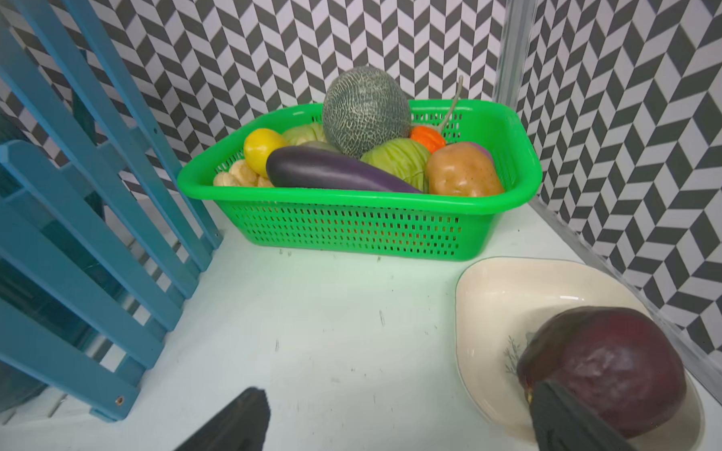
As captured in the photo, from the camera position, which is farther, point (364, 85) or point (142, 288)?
point (364, 85)

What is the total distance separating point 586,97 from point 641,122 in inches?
3.15

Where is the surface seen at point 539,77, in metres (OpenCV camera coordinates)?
(0.275, -0.212, 0.410)

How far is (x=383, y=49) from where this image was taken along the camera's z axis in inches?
17.15

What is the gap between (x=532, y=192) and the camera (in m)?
0.21

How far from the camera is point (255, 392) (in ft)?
0.31

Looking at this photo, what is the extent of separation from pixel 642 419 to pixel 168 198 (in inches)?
15.27

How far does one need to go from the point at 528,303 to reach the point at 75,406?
390 mm

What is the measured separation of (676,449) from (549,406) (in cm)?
14.1

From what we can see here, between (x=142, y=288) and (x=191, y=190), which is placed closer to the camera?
(x=142, y=288)

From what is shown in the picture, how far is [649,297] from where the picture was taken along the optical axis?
0.928 ft

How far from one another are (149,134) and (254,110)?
22.5 centimetres

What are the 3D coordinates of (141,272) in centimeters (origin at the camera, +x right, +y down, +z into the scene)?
(-18.9, 3.9, 24.1)

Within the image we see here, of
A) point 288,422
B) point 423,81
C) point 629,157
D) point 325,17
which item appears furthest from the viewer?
point 423,81

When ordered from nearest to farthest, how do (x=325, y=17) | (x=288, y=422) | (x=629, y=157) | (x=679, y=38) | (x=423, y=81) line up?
(x=288, y=422) < (x=679, y=38) < (x=629, y=157) < (x=325, y=17) < (x=423, y=81)

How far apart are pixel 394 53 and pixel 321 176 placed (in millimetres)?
290

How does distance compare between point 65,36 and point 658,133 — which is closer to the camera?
point 65,36

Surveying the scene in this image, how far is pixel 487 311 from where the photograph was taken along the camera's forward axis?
232 millimetres

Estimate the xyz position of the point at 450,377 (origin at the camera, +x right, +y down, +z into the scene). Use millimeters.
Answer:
(70, 111, 204)

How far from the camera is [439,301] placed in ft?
0.85

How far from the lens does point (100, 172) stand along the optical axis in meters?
0.22

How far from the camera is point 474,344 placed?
21.5 centimetres

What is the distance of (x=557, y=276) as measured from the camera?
0.23m
